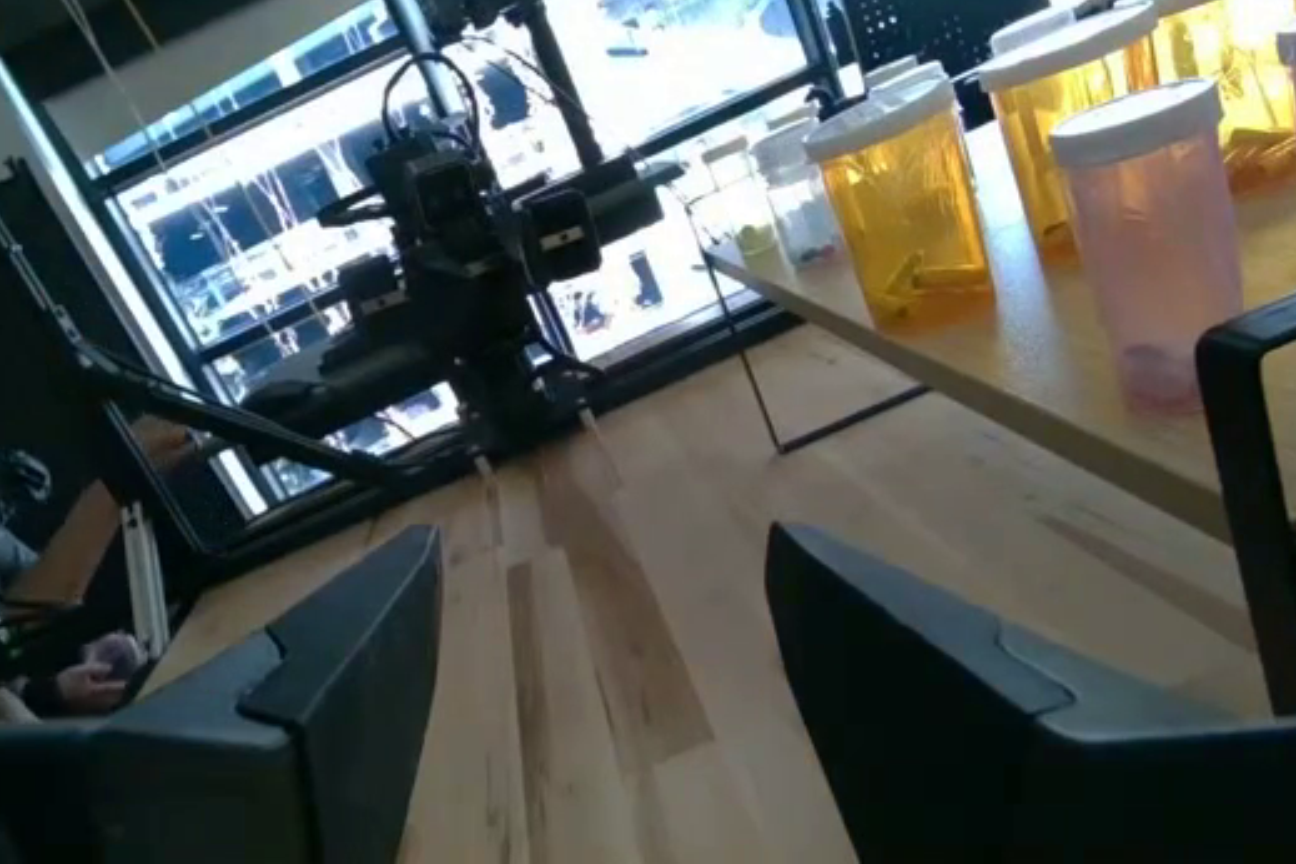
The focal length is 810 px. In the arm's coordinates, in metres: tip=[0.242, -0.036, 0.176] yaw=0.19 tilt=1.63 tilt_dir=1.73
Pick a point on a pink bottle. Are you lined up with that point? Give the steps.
Pink bottle: at (1137, 148)
Where the gripper would land if it went straight down: below the image
Error right in the image ≈ 0.114 m
Error up in the image ≈ 0.059 m
Image right, in the arm's axes = (cos(yaw), sin(yaw)) = (cos(0.19), sin(0.19)) = (0.982, 0.189)
Image up, in the arm's axes = (-sin(yaw), cos(yaw)) = (-0.189, 0.982)
Move = error right * image right + error up * image up = 0.114 * (0.982, 0.189) + 0.059 * (-0.189, 0.982) = (0.101, 0.079) m
Goal = tip + move = (0.242, -0.036) + (0.101, 0.079) = (0.343, 0.043) m
Distance to move = sqrt(0.101^2 + 0.079^2) = 0.128 m
Lined up (within 0.02 m)? 0.128 >= 0.02, so no
